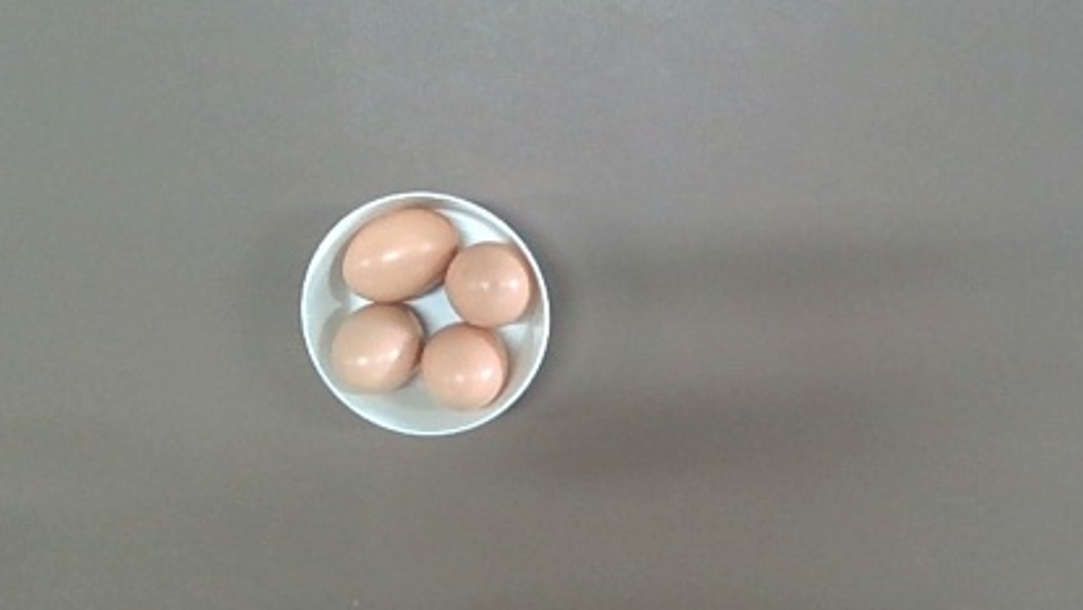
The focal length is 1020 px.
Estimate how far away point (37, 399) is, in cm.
53.7
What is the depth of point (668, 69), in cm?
50.5
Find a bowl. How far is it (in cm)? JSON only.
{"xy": [409, 412], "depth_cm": 49.9}
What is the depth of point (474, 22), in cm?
50.0
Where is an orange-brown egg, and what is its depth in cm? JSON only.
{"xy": [375, 346], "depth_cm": 48.4}
